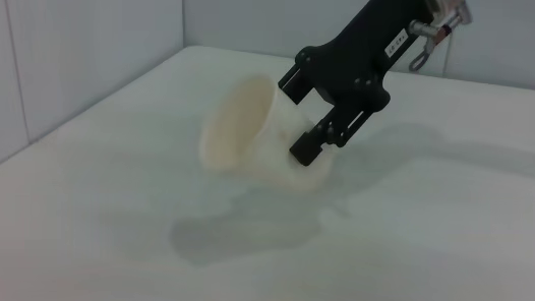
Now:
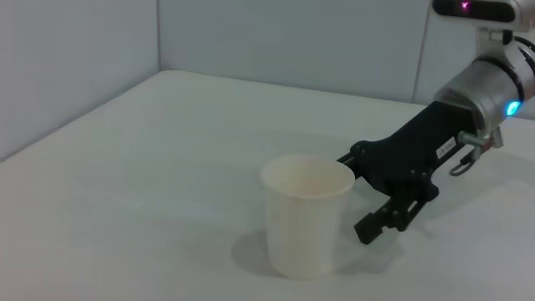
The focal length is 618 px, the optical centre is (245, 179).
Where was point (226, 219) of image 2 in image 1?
[260, 199]
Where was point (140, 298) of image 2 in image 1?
[182, 279]
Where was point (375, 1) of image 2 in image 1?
out of view
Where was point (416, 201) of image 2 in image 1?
moved
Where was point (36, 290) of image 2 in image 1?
[79, 271]
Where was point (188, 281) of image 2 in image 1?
[227, 262]
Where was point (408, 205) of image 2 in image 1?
moved
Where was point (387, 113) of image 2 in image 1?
[416, 88]
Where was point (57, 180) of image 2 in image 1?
[91, 160]
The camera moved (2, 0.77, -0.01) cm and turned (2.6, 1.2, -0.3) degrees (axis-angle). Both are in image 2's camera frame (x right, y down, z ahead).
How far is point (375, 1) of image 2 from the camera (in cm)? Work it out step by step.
In image 1: out of view, so can't triangulate
Estimated depth ≈ 83.9 cm
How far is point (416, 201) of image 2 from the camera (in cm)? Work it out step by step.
In image 1: it moved, so can't triangulate
Estimated depth ≈ 50.8 cm
